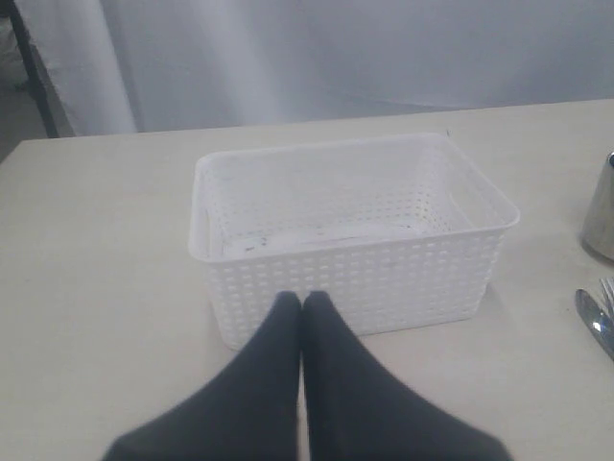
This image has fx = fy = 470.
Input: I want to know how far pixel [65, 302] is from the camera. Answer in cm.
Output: 38.2 centimetres
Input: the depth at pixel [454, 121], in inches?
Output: 25.1 inches
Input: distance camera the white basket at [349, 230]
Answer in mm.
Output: 436 millimetres
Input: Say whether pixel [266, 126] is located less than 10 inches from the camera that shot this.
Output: No
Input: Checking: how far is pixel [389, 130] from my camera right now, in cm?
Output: 62.4 centimetres
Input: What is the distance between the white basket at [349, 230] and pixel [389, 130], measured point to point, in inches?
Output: 9.3 inches
